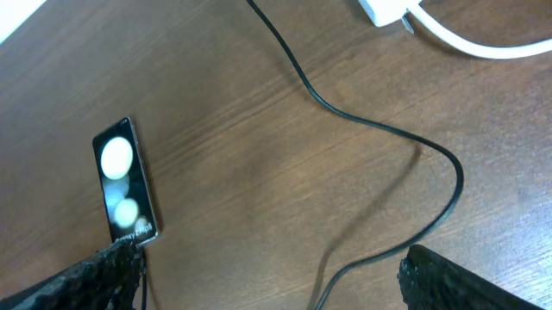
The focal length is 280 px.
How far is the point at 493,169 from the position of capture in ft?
0.73

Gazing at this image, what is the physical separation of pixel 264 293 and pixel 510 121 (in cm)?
26.3

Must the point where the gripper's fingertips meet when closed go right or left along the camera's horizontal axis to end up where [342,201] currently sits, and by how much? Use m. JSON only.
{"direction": "right", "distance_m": 0.065}

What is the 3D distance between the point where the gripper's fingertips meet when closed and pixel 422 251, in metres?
0.05

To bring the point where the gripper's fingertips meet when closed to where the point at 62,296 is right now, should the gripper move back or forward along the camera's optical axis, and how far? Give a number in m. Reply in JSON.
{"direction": "back", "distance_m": 0.032}

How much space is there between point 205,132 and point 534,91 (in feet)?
1.01

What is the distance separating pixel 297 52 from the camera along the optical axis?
303mm

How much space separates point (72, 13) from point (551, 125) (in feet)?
2.12

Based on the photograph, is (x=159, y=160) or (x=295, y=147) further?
(x=159, y=160)

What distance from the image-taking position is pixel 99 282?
0.245 ft

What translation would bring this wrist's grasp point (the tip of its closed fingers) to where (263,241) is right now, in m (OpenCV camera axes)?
(-0.010, 0.053, 0.187)

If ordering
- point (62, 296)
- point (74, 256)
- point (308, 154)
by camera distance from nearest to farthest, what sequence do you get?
1. point (62, 296)
2. point (308, 154)
3. point (74, 256)

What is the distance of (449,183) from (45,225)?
1.695 feet

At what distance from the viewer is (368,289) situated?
0.790 ft

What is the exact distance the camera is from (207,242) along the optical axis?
0.997ft

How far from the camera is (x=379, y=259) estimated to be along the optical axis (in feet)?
0.79

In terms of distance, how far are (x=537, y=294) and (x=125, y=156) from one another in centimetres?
42.7

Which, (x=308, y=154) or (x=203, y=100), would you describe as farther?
(x=203, y=100)

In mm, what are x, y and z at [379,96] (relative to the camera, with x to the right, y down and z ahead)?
(101, -55, 265)

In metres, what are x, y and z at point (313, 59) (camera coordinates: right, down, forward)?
(0.042, -0.100, 0.295)

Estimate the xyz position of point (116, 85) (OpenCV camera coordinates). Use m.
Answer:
(-0.225, -0.099, 0.399)

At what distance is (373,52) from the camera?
10.78 inches

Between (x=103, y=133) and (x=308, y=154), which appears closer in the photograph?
(x=308, y=154)

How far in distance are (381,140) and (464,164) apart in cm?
6.8

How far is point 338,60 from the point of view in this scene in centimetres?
28.5

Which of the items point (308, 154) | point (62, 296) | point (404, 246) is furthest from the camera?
point (308, 154)

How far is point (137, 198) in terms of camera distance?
34.2 centimetres
